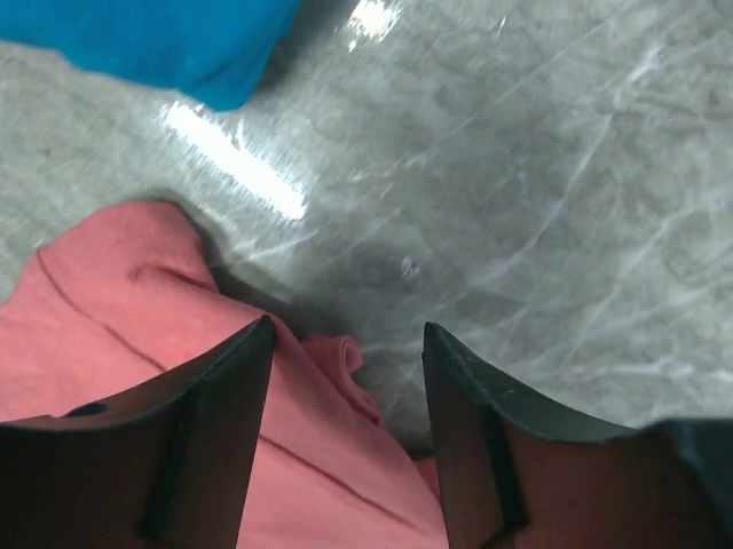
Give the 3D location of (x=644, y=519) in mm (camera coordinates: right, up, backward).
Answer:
(23, -20, -37)

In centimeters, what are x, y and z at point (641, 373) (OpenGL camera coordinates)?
(10.1, -3.5, -16.1)

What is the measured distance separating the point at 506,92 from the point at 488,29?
1.7 centimetres

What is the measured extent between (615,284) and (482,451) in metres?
0.10

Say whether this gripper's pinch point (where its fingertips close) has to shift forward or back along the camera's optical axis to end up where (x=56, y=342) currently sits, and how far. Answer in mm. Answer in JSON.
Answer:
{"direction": "forward", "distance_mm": 22}

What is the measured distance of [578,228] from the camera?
0.14 metres

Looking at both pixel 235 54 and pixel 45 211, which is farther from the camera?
pixel 45 211

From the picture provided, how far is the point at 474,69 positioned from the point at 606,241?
6.8cm

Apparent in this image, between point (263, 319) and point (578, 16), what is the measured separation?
0.413 ft

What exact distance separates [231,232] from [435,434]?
0.09 meters

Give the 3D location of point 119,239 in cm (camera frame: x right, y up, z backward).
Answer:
(-8.0, 1.2, -14.6)

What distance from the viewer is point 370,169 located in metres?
0.14

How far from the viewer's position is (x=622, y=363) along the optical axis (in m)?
0.16

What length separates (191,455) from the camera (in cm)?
8.2

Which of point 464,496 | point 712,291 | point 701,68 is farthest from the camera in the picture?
point 712,291

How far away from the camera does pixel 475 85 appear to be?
127mm

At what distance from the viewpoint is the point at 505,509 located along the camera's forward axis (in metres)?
0.06

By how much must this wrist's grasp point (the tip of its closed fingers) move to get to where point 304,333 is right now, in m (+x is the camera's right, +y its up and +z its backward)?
(-0.017, -0.003, -0.020)

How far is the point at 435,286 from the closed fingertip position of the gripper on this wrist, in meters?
0.03

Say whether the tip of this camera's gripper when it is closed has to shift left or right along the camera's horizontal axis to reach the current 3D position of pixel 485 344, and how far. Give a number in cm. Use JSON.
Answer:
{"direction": "right", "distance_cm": 5.0}

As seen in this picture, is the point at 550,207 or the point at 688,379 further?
the point at 688,379

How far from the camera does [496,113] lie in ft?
0.42

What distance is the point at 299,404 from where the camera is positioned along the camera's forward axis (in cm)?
15.8

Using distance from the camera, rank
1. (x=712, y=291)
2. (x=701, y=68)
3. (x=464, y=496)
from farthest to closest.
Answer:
(x=712, y=291) → (x=701, y=68) → (x=464, y=496)

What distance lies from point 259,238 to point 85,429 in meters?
0.10

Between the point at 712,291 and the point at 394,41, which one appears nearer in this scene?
the point at 394,41

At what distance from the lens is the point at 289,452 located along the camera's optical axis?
169 millimetres
